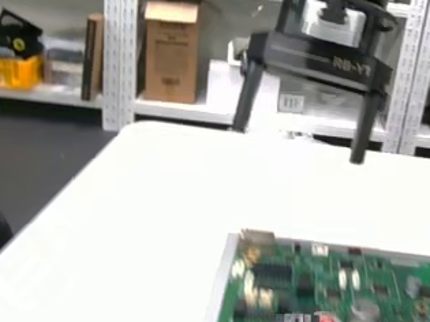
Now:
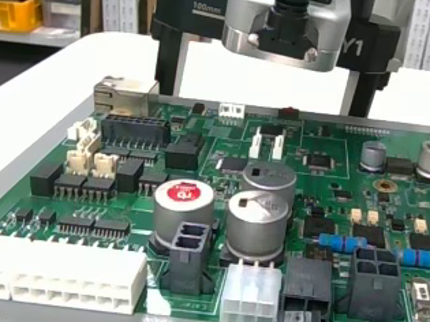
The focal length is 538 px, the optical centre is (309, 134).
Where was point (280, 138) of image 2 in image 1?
[356, 273]
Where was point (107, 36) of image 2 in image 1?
[146, 125]
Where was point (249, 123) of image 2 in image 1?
[330, 259]
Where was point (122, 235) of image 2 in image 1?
out of view
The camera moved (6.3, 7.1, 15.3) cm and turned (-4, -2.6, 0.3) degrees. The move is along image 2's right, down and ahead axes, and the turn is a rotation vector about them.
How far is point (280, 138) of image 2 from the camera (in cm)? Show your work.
Same point in image 1: (356, 273)
Lens distortion: small
Corrected for the turn = (356, 273) rotated by (4, 2.6, -0.3) degrees = (380, 234)
Disparity in x = 380 - 280 = 100 px
Pixels from centre = 380 - 309 = 71 px
Depth = (focal length × move right - pixels from centre × move ahead) / disparity = (538 × 6.3 - 71 × 15.3) / 100 = (3389.4 - 1086.3) / 100 = 2303.1 / 100 = 23.0 cm
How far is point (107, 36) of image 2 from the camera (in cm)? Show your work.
Same point in image 1: (146, 125)
Lens distortion: small
Corrected for the turn = (146, 125) rotated by (4, 2.6, -0.3) degrees = (172, 88)
Disparity in x = 172 - 107 = 65 px
Pixels from centre = 172 - 309 = -137 px
Depth = (focal length × move right - pixels from centre × move ahead) / disparity = (538 × 6.3 - (-137) × 15.3) / 65 = (3389.4 - (-2096.1)) / 65 = 5485.5 / 65 = 84.4 cm
